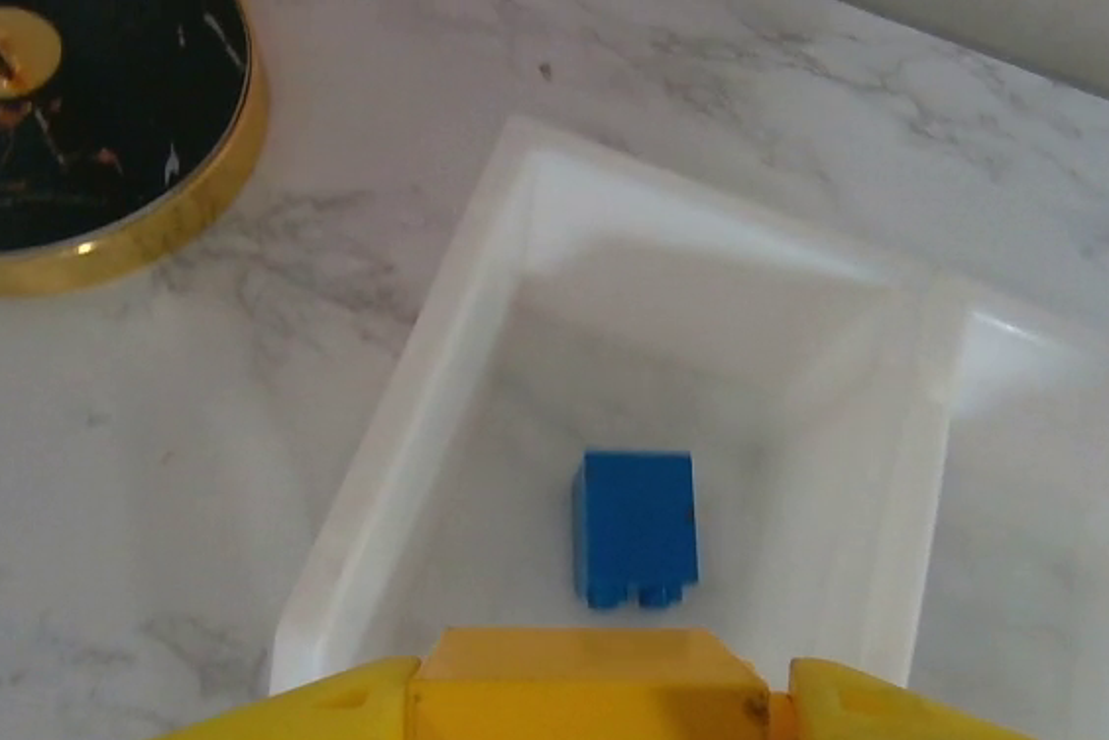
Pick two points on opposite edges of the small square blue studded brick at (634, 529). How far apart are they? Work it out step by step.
True size ≈ 3.4 cm
Edge pixels: (575, 531), (695, 527)
Size in the image = √((695 − 575)² + (531 − 527)²) = 120 px
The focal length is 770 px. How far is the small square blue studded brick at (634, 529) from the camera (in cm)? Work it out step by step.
Distance from the camera = focal length × true size ÷ size in the image = 770 × 3.4 ÷ 120 = 21.8 cm
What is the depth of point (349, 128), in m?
0.282
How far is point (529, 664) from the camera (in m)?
0.091
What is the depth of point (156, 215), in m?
0.242
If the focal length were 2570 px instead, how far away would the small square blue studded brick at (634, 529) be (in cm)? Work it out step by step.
Distance from the camera = focal length × true size ÷ size in the image = 2570 × 3.4 ÷ 120 = 72.8 cm
